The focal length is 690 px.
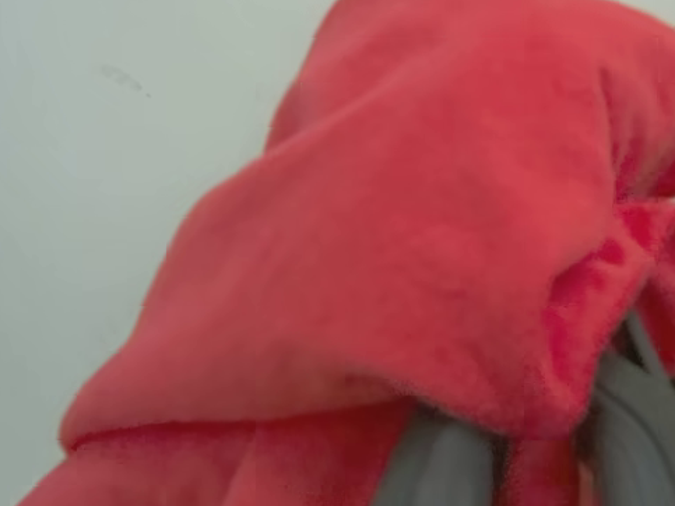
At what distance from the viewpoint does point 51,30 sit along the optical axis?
603 mm

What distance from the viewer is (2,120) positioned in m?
0.607

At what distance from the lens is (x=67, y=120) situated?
0.638 m

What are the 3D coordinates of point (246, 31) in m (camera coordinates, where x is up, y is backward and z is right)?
(0.221, -0.712, -0.088)

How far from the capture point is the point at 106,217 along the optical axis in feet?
2.268

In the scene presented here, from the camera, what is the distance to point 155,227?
72.4 centimetres

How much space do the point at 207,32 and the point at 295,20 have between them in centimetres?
10.0

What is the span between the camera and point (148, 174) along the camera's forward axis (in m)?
0.702

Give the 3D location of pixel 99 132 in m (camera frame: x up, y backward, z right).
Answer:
(0.107, -0.657, -0.200)

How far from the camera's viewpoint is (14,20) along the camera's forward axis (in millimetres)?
585

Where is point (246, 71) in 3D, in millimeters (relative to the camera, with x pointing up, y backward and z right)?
(185, -729, -89)

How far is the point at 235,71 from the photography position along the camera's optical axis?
0.721m

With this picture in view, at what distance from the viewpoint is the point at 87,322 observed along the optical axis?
2.353ft
